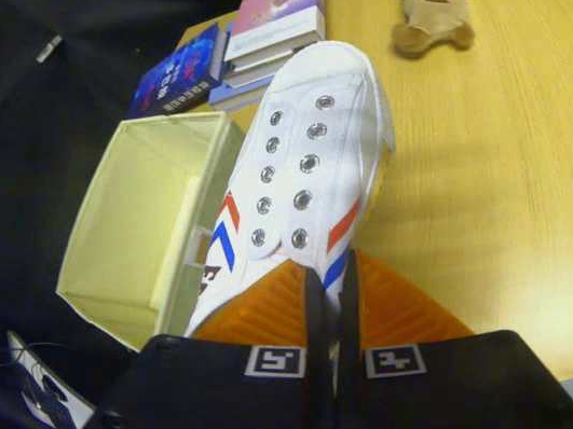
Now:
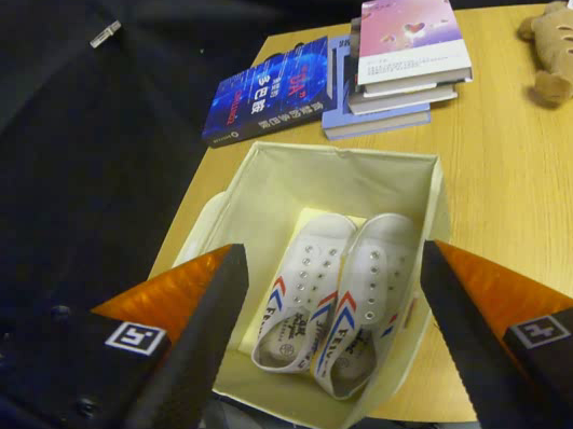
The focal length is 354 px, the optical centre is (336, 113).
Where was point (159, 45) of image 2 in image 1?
[97, 51]
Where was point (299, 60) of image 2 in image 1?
[195, 47]
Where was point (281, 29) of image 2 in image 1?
[197, 20]
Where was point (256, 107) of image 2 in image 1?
[161, 93]
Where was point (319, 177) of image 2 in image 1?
[178, 143]
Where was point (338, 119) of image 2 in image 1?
[221, 94]
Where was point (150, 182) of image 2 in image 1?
hidden
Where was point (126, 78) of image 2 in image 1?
[74, 84]
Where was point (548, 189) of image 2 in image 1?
[402, 139]
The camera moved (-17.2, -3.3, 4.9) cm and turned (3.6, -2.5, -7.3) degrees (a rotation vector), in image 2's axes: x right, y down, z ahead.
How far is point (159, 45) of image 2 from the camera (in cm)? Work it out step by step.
Same point in image 1: (97, 51)
Lens distortion: too large to triangulate
Depth by eye ≈ 93.5 cm
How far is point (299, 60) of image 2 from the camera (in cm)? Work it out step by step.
Same point in image 1: (195, 47)
Lens distortion: too large to triangulate
Depth by eye ≈ 64.5 cm
